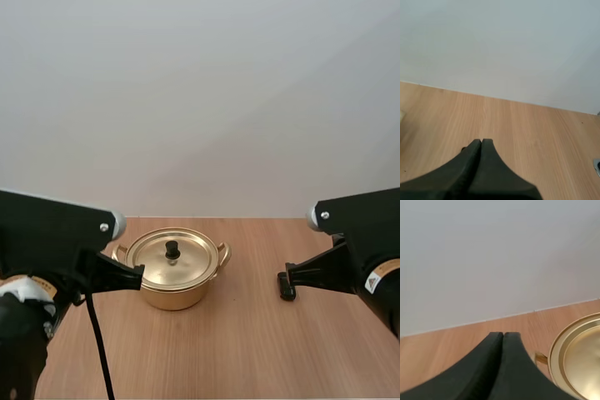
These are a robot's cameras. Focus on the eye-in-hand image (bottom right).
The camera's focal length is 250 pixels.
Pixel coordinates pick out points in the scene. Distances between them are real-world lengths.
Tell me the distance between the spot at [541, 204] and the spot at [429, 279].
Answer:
Around 25.9cm.
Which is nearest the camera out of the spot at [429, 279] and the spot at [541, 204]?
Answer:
The spot at [541, 204].
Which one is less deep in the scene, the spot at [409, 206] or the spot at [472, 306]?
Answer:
The spot at [409, 206].
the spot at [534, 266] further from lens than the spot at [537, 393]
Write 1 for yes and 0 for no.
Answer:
1
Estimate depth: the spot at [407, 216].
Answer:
Around 43.7cm.
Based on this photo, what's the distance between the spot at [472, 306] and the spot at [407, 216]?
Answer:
Around 21.1cm.
